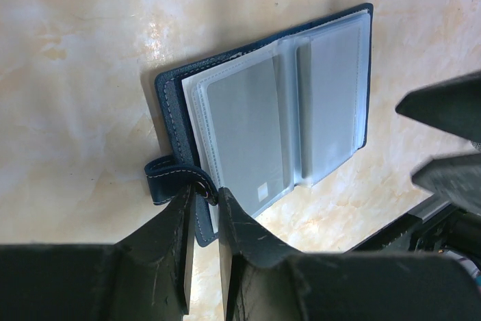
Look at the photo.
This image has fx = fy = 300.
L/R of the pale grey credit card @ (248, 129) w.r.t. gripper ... Right
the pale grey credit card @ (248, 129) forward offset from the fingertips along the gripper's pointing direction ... 1.2 inches
